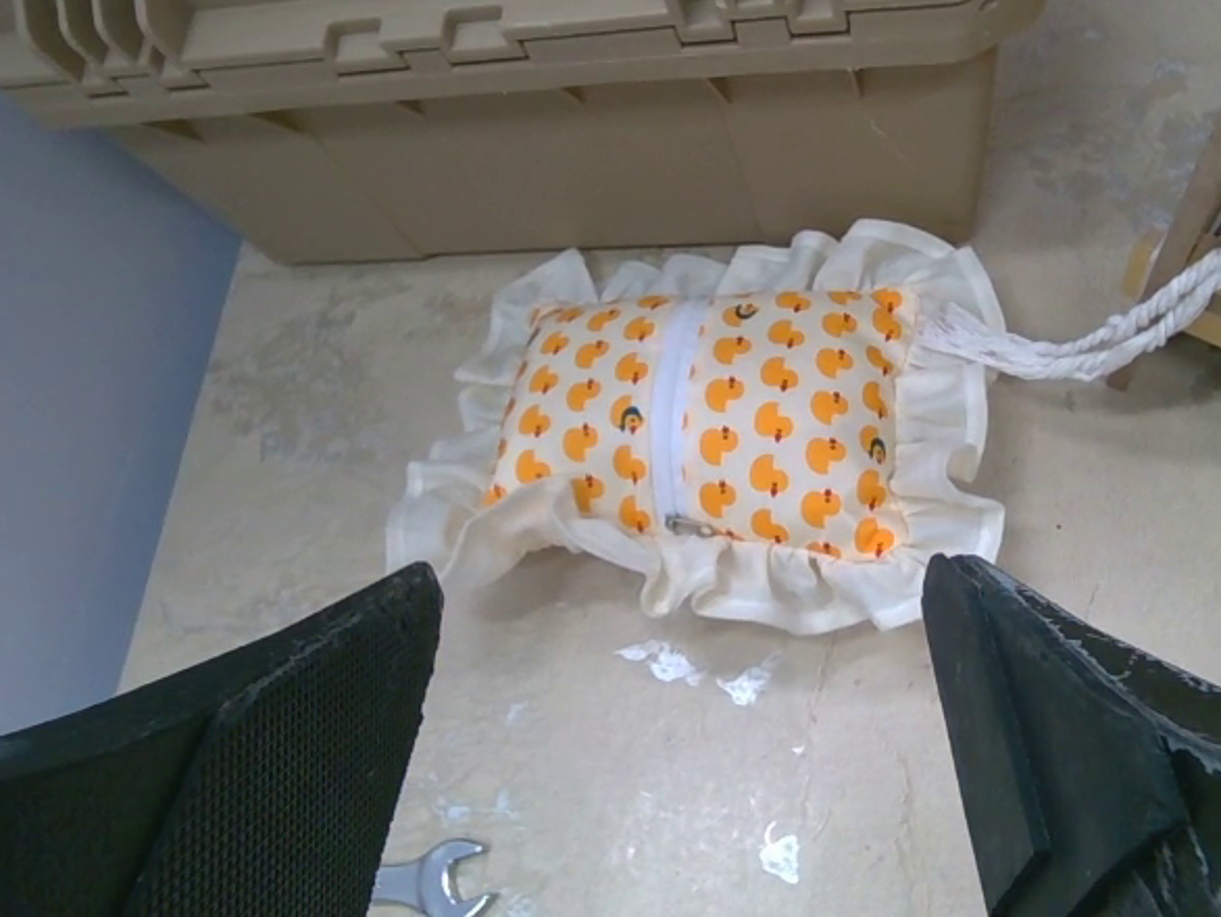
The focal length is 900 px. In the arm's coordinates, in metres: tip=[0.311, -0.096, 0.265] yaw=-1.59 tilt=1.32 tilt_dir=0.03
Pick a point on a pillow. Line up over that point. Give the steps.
Pillow: at (721, 436)
Spot straight below the gripper: (849, 758)
Offset right in the picture ~ -0.039 m
Offset up in the picture ~ 0.119 m
Picture right, in the arm's axes = (cos(yaw), sin(yaw)) = (cos(-1.59), sin(-1.59)) = (-0.019, -1.000)
Picture up, in the arm's axes = (-sin(yaw), cos(yaw)) = (1.000, -0.019)
Move = offset right * picture right + offset up * picture up = -0.039 * (-0.019, -1.000) + 0.119 * (1.000, -0.019) = (0.120, 0.037) m
Target = tip + move = (0.311, -0.096) + (0.120, 0.037) = (0.431, -0.059) m
Distance to move = sqrt(0.120**2 + 0.037**2) = 0.126 m
Lined up already (within 0.02 m)? 0.126 >= 0.02, so no
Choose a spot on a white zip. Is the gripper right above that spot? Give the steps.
White zip: at (678, 344)
Spot straight below the gripper: (849, 758)
Offset right in the picture ~ -0.058 m
Offset up in the picture ~ 0.164 m
Picture right, in the arm's axes = (cos(yaw), sin(yaw)) = (cos(-1.59), sin(-1.59)) = (-0.019, -1.000)
Picture up, in the arm's axes = (-sin(yaw), cos(yaw)) = (1.000, -0.019)
Move = offset right * picture right + offset up * picture up = -0.058 * (-0.019, -1.000) + 0.164 * (1.000, -0.019) = (0.165, 0.055) m
Target = tip + move = (0.311, -0.096) + (0.165, 0.055) = (0.476, -0.041) m
Distance to move = sqrt(0.165**2 + 0.055**2) = 0.174 m
Lined up (within 0.02 m)? 0.174 >= 0.02, so no
